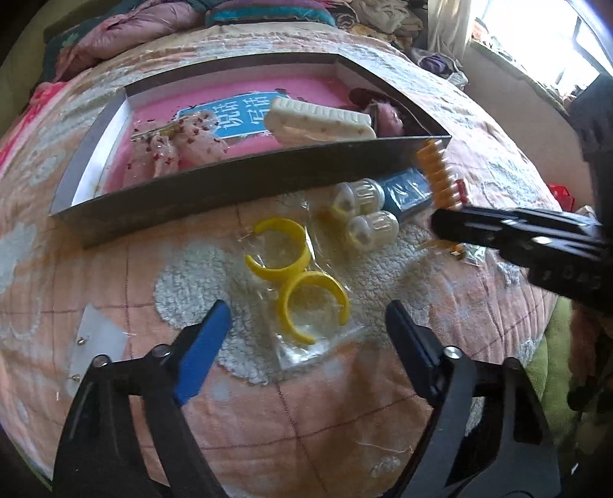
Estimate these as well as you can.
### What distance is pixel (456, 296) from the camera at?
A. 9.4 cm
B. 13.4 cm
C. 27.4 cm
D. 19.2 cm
B.

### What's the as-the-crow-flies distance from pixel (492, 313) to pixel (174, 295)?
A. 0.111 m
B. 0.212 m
B.

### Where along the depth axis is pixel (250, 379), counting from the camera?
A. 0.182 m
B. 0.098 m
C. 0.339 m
B.

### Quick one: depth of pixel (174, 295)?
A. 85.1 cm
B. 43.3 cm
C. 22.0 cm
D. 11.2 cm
D.

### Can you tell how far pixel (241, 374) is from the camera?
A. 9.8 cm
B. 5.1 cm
A.

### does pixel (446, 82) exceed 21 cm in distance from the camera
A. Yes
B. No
A.

